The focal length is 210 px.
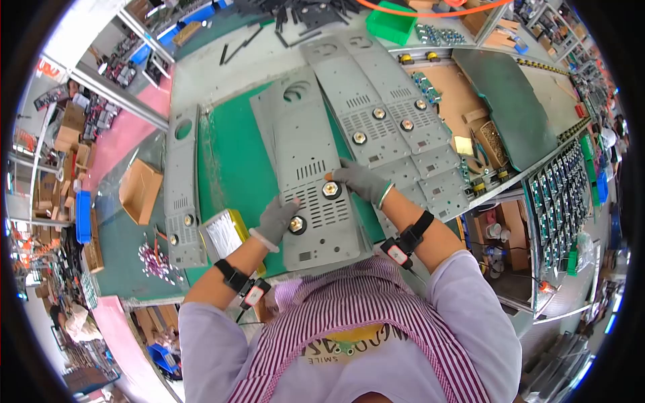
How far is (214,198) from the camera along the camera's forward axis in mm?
579

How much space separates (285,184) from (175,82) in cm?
82.2

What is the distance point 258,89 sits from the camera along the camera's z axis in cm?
60.9

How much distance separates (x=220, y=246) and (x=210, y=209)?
0.397 ft

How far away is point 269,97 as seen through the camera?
57.8 cm

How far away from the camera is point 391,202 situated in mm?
350

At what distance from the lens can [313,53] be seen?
59.8 cm

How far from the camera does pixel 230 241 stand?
0.541 m

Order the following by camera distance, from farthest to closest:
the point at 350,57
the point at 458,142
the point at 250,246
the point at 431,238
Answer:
the point at 458,142
the point at 350,57
the point at 250,246
the point at 431,238

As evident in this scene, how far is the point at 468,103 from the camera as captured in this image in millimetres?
619

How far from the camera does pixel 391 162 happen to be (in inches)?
19.49

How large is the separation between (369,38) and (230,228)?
812 mm

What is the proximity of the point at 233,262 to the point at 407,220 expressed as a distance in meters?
0.311

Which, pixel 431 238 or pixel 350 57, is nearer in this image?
pixel 431 238

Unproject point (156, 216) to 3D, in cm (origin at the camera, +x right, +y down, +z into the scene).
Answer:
(-61.1, 6.7, 58.4)

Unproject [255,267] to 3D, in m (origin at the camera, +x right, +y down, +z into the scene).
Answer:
(-0.118, 0.126, 0.349)

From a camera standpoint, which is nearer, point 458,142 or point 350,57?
point 350,57

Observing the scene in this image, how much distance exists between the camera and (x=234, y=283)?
0.310 meters

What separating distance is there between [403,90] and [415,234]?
454 mm

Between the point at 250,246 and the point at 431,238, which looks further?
the point at 250,246

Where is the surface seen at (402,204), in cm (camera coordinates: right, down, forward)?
(14.1, 1.0, 34.0)

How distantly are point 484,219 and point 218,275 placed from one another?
1.542 meters

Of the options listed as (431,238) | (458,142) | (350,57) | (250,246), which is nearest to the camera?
(431,238)
